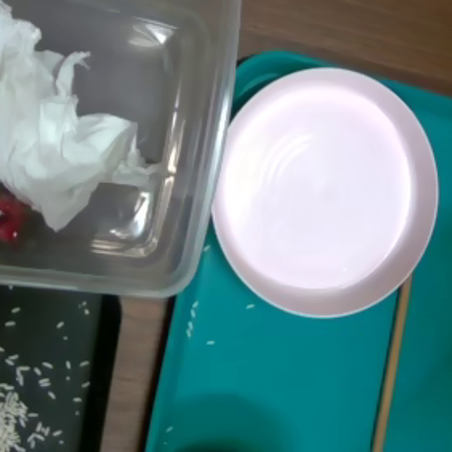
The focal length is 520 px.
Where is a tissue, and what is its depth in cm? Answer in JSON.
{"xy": [8, 125], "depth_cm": 30.0}
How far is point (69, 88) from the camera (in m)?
0.325
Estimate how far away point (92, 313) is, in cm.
36.1
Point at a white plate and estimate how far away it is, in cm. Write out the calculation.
Pixel: (326, 201)
Edges: (303, 314), (352, 73)
Size in pixels = √((352 - 303)² + (314 - 73)²) = 246 px
Actual size ≈ 18.6 cm
Distance = focal length · actual size / size in pixels = 520 · 18.6 / 246 = 39.3 cm
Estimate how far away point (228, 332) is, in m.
0.389
